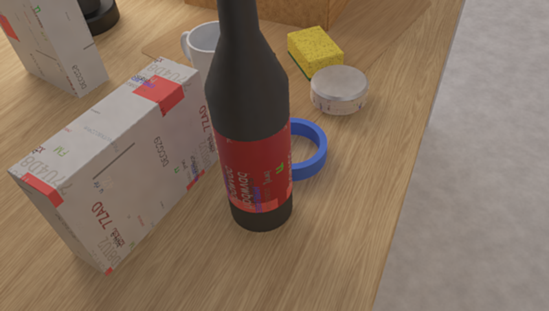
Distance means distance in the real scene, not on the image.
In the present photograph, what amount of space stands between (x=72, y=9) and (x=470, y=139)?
158.8 cm

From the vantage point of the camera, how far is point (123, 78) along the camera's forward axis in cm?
70.0

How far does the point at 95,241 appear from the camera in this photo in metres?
0.42

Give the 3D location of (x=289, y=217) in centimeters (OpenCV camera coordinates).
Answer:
(1.7, 7.4, 49.3)

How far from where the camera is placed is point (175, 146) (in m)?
0.47

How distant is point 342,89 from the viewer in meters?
0.59

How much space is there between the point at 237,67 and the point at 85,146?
168 mm

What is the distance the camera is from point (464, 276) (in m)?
1.32

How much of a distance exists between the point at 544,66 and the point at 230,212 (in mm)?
2119

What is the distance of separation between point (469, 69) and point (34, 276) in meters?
2.08

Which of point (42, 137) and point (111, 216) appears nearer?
point (111, 216)

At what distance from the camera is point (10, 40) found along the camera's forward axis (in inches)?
26.86

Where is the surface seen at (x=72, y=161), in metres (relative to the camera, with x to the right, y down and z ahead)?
(-0.182, 0.005, 0.373)

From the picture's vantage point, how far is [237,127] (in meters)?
0.36

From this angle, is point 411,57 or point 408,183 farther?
point 411,57

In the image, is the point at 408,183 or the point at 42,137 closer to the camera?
the point at 408,183

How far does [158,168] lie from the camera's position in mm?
461
